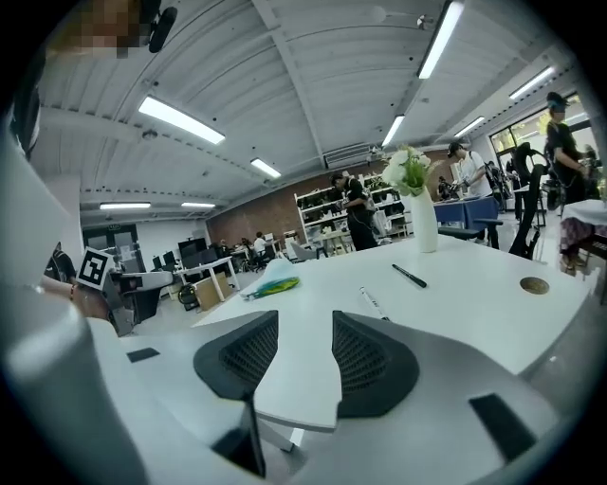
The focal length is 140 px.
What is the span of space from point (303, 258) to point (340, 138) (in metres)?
3.141

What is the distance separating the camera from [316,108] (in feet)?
6.276

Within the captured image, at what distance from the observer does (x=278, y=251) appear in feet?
16.209

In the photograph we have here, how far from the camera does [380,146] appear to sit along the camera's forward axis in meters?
3.507

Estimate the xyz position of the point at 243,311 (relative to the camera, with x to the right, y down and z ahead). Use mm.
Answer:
(-160, 182, 338)

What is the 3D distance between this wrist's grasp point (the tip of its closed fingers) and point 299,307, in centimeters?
21.7

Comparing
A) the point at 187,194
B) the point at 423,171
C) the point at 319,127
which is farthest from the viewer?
the point at 187,194

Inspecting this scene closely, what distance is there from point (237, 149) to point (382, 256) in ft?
10.728

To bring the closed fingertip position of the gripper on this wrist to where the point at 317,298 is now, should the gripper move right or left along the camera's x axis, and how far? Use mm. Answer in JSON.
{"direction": "right", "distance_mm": 37}

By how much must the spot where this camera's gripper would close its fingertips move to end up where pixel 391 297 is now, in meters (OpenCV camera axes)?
(0.170, 0.052, 0.130)

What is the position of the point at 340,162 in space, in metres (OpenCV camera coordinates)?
(1.098, -2.395, 3.928)

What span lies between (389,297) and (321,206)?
13.223ft

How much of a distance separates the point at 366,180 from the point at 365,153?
0.810m

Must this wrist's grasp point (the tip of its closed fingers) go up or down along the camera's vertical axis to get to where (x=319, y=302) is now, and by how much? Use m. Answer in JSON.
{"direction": "down", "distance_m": 0.082}

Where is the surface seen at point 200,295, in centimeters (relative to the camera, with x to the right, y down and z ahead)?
(-178.4, 91.6, 207.3)

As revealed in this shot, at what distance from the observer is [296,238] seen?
4.698 meters

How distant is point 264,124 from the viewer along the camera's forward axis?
204.1cm

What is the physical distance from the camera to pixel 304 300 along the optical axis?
329 millimetres

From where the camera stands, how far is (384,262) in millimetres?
408

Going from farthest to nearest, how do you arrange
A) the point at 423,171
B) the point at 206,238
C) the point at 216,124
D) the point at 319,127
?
the point at 206,238 > the point at 319,127 > the point at 216,124 > the point at 423,171

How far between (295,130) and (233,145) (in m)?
1.248

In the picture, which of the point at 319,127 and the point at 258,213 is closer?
the point at 319,127

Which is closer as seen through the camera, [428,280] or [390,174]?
[428,280]

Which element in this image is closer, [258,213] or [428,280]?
[428,280]

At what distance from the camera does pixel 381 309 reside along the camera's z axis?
0.216 metres

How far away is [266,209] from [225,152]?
2579 mm

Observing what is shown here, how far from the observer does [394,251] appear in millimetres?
477
